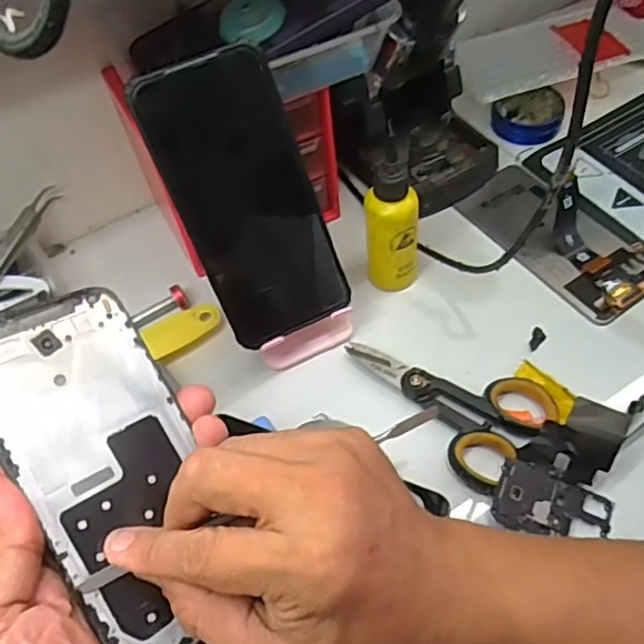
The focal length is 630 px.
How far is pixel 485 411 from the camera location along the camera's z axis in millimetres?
383

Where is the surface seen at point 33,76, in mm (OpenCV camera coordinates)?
(-186, -159, 430)

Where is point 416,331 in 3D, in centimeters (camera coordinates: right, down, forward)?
(6.7, 0.7, 43.9)

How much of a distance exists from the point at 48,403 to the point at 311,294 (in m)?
0.173

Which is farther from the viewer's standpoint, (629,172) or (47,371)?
(629,172)

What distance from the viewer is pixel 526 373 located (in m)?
0.401

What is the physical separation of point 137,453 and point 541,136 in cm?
42.8

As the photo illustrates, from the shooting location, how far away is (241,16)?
413mm

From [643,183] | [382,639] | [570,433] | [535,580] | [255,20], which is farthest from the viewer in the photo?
[643,183]

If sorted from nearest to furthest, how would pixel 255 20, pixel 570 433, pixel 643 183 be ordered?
pixel 570 433 < pixel 255 20 < pixel 643 183

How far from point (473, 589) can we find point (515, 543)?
1.40 inches

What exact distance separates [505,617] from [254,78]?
29.5cm

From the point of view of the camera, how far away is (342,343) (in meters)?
0.428

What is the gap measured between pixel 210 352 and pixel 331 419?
0.326 feet

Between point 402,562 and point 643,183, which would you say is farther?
point 643,183

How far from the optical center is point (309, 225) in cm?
38.5

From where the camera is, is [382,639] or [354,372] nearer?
[382,639]

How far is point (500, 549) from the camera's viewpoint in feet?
0.880

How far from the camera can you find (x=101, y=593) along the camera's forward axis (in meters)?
0.255

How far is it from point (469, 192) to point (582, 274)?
11.7cm

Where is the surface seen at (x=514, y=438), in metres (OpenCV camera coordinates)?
(0.117, 0.070, 0.372)

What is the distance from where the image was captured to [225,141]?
35.8 centimetres

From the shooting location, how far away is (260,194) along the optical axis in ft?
1.225
